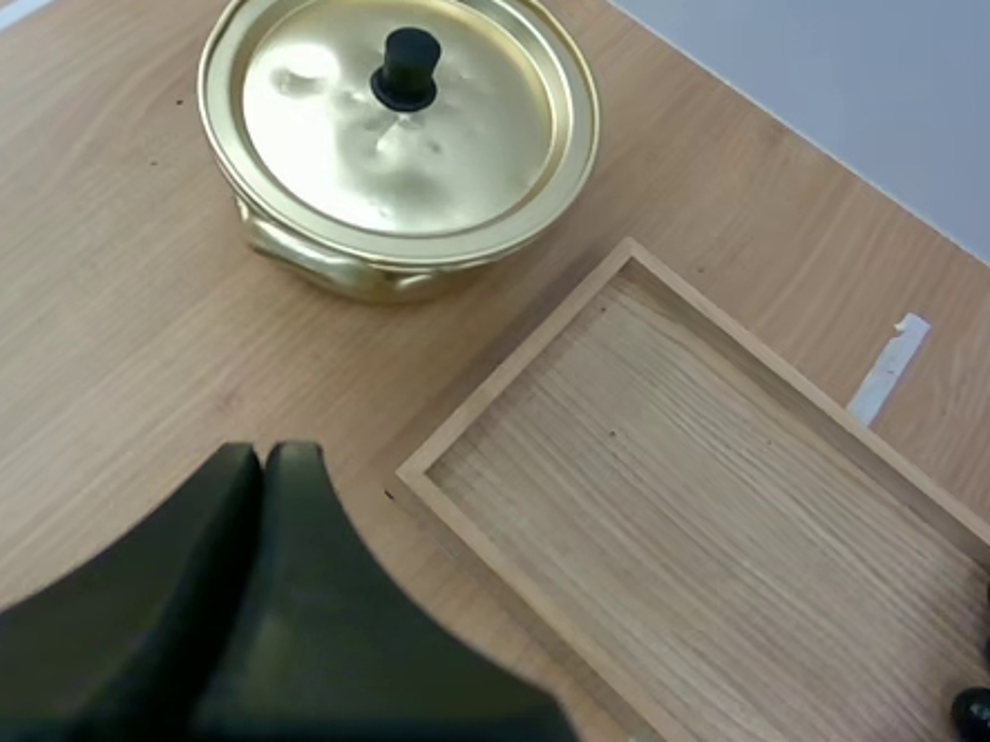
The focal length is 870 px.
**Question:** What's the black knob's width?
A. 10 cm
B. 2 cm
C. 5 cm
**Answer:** B

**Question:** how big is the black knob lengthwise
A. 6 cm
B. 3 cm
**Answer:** B

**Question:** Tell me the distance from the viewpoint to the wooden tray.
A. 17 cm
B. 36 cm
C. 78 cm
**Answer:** B

